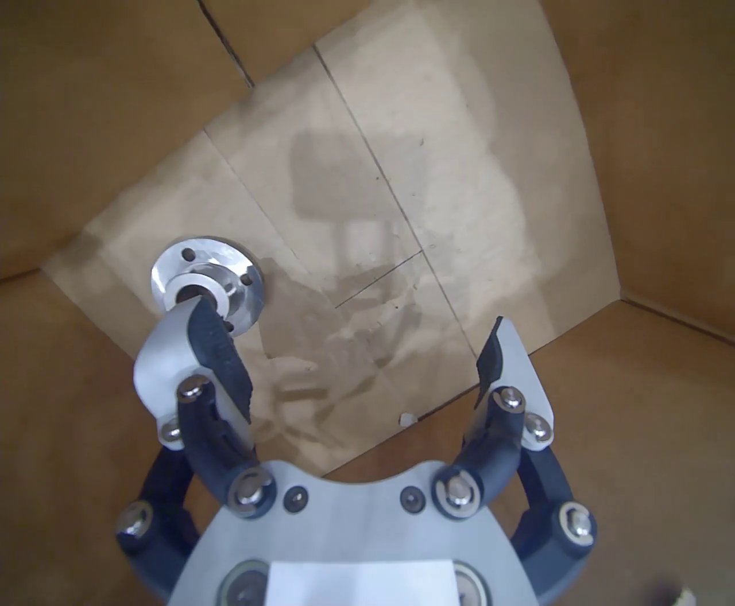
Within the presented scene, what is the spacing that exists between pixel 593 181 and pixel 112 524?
297 mm

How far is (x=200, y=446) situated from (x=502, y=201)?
0.587 ft

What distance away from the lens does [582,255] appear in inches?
6.92

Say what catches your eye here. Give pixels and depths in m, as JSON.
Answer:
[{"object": "small white scrap", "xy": [407, 419], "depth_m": 0.201}, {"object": "round metal flange", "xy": [207, 276], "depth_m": 0.126}, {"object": "box floor", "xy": [402, 172], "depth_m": 0.143}]

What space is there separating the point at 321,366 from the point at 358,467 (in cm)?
8.8

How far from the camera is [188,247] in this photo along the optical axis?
5.17 inches

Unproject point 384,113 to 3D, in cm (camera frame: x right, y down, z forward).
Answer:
(1.3, -9.5, 13.2)

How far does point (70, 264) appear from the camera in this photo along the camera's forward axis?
131 mm

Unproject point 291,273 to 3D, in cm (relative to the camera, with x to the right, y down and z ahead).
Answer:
(-3.7, -1.9, 15.4)

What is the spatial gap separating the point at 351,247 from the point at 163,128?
0.10m

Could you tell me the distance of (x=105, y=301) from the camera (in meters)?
0.14

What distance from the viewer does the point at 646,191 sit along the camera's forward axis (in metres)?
0.13

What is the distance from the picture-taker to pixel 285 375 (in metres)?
0.17

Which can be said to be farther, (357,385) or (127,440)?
(357,385)

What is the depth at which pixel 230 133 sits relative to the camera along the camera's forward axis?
124 millimetres

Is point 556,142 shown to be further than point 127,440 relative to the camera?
Yes

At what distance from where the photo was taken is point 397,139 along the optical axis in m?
0.14

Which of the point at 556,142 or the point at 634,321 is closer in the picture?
the point at 556,142
